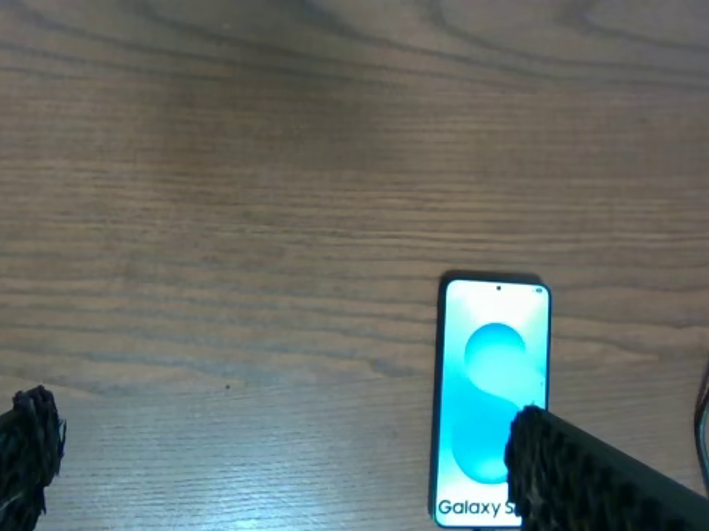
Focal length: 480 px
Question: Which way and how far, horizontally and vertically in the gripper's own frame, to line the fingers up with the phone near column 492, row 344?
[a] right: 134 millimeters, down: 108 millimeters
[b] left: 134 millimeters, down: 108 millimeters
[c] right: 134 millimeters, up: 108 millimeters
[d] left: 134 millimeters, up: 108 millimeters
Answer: a

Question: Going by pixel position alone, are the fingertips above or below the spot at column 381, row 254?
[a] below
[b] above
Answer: a

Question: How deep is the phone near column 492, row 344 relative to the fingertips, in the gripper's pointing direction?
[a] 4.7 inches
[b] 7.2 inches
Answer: b

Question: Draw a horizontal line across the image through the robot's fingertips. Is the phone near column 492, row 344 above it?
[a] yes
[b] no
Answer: a

